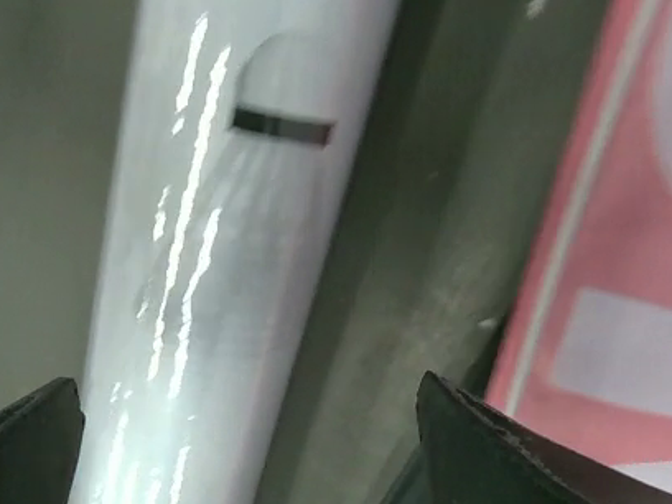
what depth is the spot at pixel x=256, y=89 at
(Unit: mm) 146 mm
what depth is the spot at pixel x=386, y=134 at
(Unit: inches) 7.8 in
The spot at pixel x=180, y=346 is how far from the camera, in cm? 16.8 cm
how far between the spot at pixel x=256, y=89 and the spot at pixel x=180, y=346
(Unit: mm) 69 mm
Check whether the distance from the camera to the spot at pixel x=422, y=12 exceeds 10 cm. yes
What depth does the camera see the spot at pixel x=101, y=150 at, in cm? 23.8 cm
